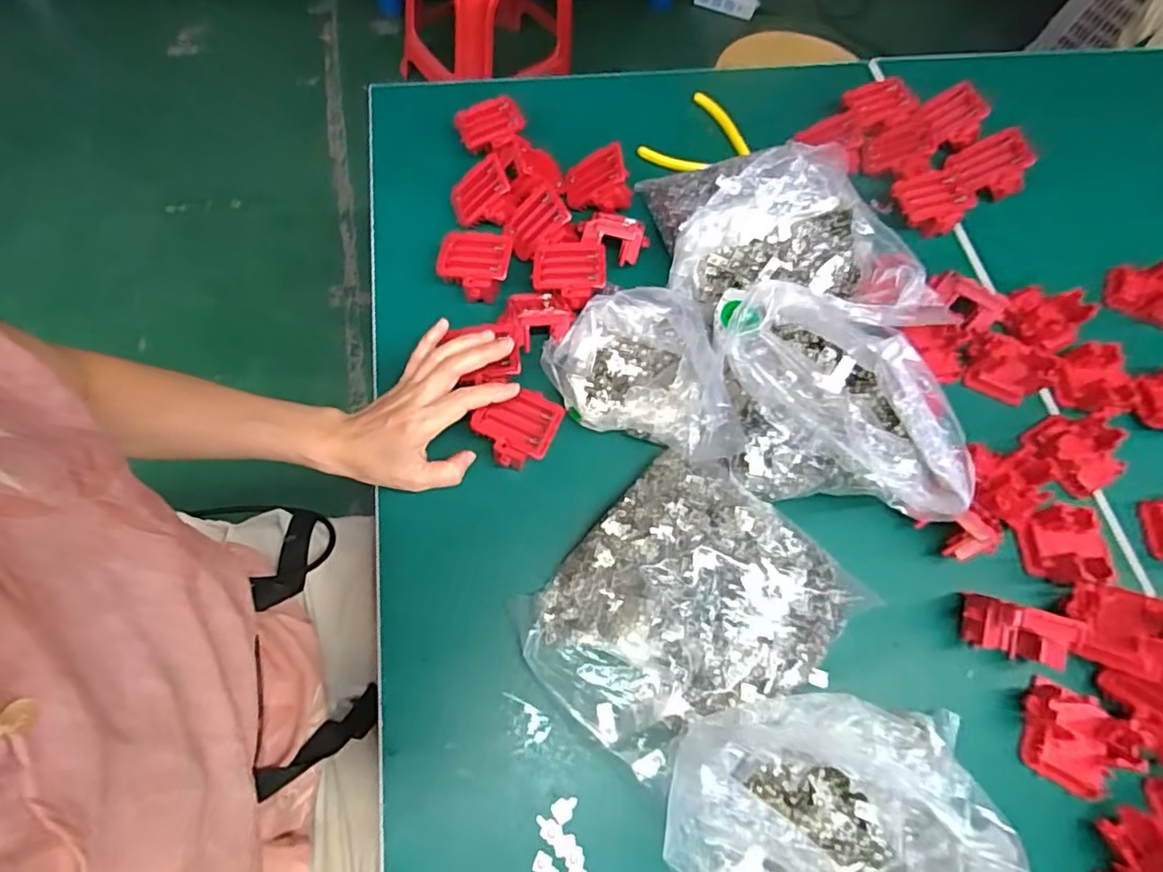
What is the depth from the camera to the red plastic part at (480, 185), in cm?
61.4
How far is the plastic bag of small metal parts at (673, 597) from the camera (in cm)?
44.3
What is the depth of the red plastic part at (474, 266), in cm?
58.6
